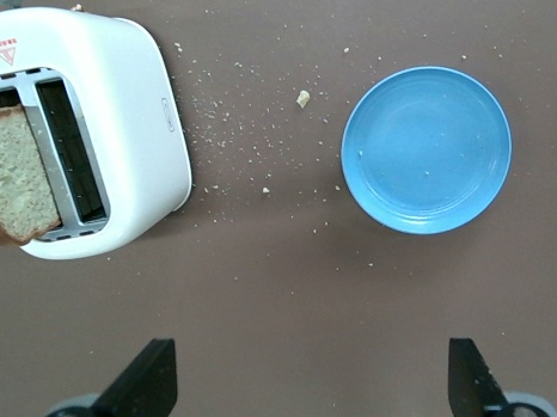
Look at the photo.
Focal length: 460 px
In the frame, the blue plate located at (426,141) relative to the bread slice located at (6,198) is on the right.
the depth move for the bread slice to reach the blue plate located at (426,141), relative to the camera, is farther
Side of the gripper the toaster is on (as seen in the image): left
